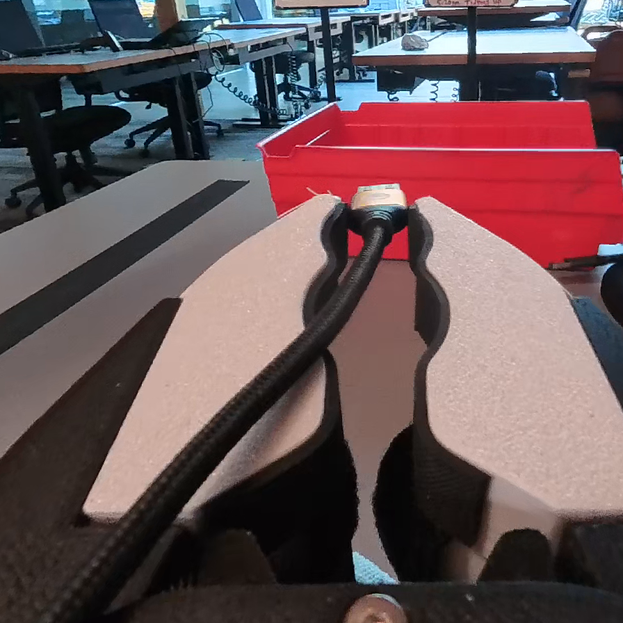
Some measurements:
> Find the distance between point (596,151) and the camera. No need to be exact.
360 millimeters
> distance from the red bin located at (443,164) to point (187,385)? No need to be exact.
363 millimeters
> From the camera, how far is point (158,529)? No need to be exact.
68 millimeters
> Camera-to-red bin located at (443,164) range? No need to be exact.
403 millimeters
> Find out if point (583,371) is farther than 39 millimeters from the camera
yes
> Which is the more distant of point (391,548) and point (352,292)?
point (391,548)
